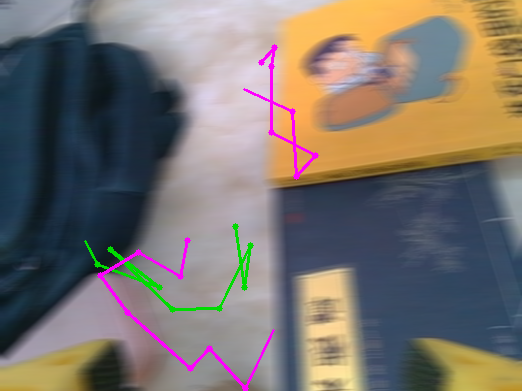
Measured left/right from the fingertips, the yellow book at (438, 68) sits 108 millimetres right.
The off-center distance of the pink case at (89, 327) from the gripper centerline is 133 millimetres left.
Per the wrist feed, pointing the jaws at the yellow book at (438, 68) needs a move up.
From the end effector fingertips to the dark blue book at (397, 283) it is 143 millimetres.
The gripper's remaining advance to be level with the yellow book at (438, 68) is 190 millimetres.
